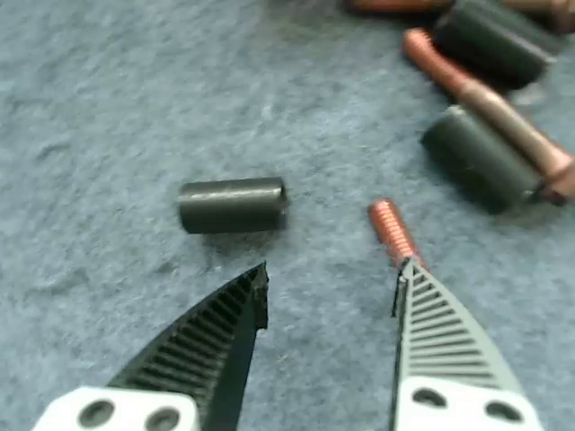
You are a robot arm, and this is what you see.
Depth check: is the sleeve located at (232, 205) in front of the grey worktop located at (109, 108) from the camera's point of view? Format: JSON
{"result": true}
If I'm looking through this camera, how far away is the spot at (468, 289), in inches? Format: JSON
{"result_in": 5.1}
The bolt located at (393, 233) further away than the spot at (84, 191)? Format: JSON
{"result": false}
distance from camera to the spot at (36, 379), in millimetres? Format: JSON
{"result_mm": 153}
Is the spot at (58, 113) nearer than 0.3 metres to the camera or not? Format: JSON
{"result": true}
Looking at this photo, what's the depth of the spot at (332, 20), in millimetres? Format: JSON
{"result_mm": 149}
